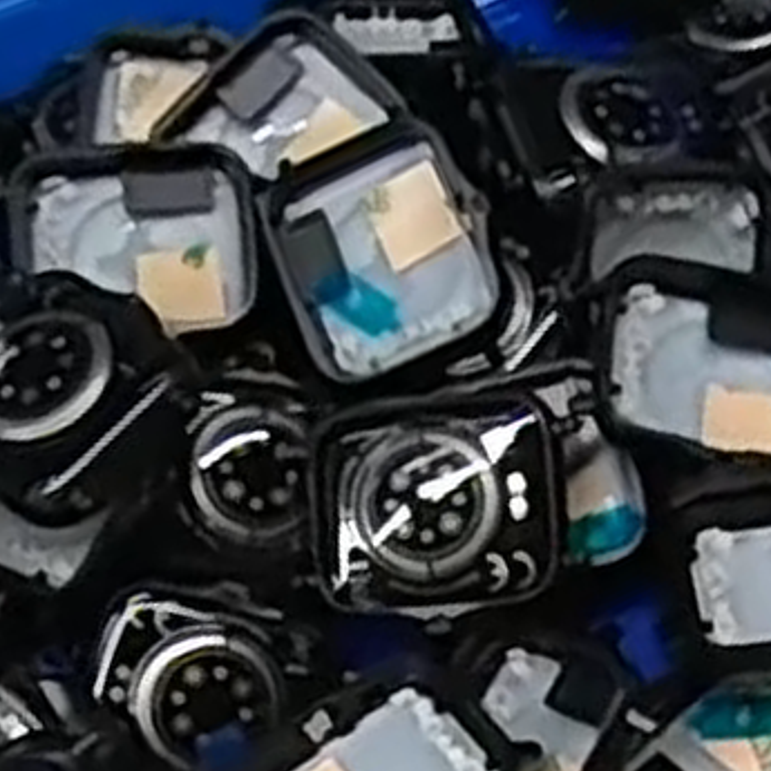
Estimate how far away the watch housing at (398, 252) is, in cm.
30.5
